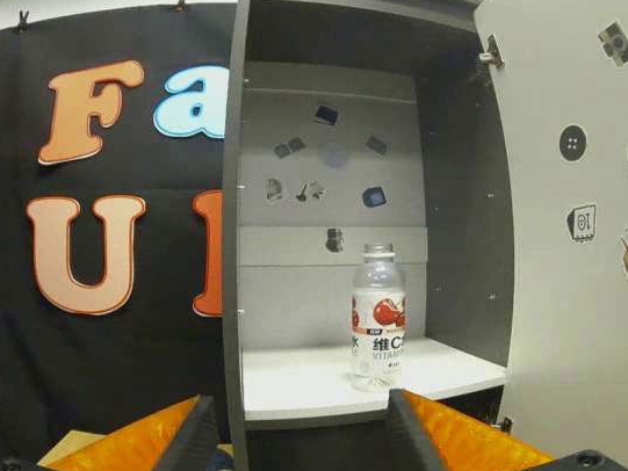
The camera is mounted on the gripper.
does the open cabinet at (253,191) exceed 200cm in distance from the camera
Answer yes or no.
no

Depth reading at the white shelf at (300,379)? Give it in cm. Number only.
45.5

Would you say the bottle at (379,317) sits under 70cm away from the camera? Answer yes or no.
yes

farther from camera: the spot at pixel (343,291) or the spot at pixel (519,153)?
spot at pixel (343,291)

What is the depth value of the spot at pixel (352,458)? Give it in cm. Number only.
50.0

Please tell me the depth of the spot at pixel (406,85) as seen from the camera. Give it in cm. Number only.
75.4

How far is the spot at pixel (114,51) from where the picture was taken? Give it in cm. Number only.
80.0

